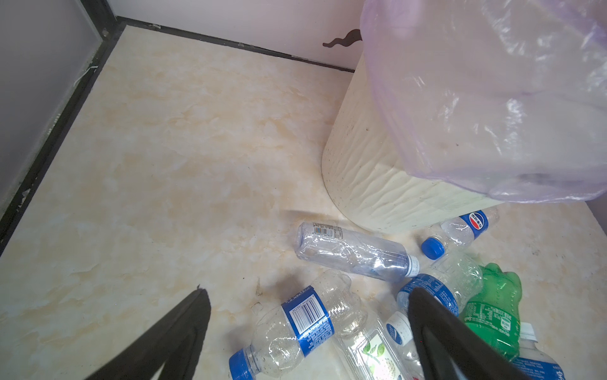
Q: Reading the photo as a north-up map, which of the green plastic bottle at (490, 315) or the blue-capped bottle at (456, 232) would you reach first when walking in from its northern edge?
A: The blue-capped bottle
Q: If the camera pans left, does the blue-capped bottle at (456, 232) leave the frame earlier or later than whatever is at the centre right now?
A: Earlier
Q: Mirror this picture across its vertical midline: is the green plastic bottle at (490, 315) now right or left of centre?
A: Left
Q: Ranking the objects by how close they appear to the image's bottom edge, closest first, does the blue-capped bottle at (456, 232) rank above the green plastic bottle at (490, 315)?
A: No
